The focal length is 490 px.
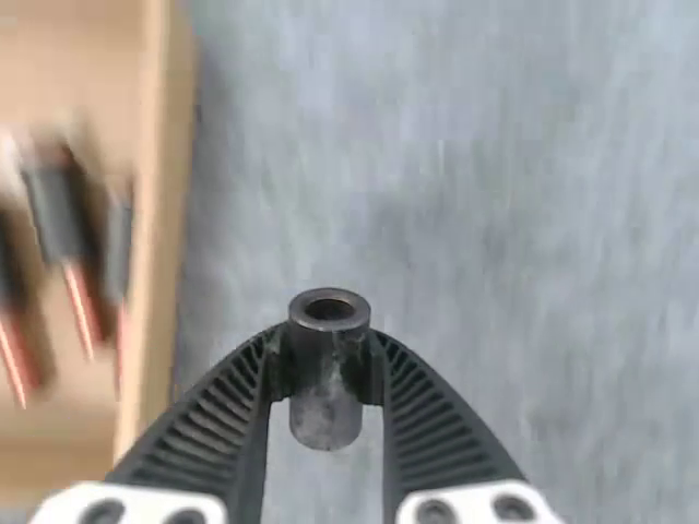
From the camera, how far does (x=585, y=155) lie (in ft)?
0.676

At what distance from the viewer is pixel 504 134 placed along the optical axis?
0.203m

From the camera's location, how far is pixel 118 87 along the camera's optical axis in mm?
194

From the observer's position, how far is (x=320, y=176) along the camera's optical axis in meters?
0.197

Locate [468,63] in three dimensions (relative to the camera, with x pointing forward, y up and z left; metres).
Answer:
(0.205, 0.083, -0.045)

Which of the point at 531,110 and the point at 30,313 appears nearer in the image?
the point at 30,313

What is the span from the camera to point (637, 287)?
0.657ft

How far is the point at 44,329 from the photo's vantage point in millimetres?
184

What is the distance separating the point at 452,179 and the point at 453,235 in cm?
2.3

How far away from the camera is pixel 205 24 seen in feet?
0.662

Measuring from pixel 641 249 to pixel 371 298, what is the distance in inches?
4.45

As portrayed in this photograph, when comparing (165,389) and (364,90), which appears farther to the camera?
(364,90)

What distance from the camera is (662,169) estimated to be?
208 millimetres

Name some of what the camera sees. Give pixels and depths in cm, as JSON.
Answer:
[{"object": "sleeve", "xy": [326, 409], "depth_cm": 11.4}, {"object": "box", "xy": [165, 218], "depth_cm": 16.5}]

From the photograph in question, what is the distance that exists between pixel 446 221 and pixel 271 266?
7.2cm

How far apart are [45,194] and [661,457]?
251 millimetres

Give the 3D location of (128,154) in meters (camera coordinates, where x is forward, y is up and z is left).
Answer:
(0.192, 0.042, 0.090)

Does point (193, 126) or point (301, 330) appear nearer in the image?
point (301, 330)
